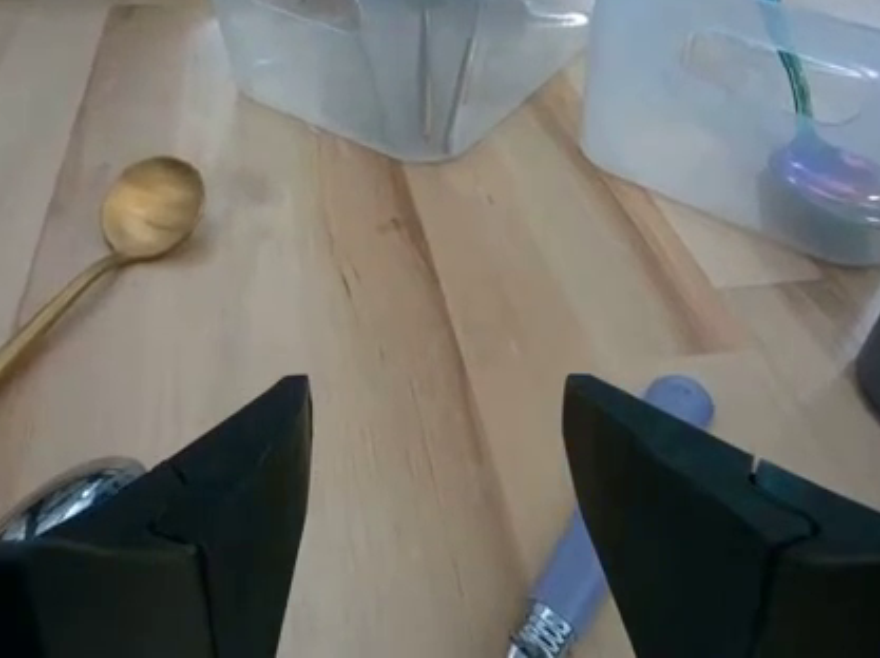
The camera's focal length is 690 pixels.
Input: Which direction in the image should the gold spoon at pixel (x=157, y=197) move to be in line with the gripper? Pick right or left.
1) right 2) left
Output: 1) right
Input: Where is the gold spoon at pixel (x=157, y=197) vertically in the frame compared to the lavender handle at pixel (x=572, y=591), up or down?
1) down 2) up
Output: 2) up
Input: Determine if the gold spoon at pixel (x=157, y=197) sits right or left of the lavender handle at pixel (x=572, y=591) in the picture.
1) right 2) left
Output: 2) left
Input: The lavender handle at pixel (x=572, y=591) is fixed. To meet it, should the gold spoon at pixel (x=157, y=197) go farther from the camera or closer to the camera? Pick one of those two.
1) closer 2) farther
Output: 1) closer
